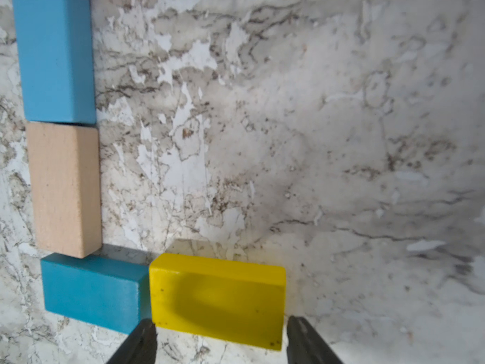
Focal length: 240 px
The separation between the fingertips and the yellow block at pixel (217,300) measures 1.3 cm.
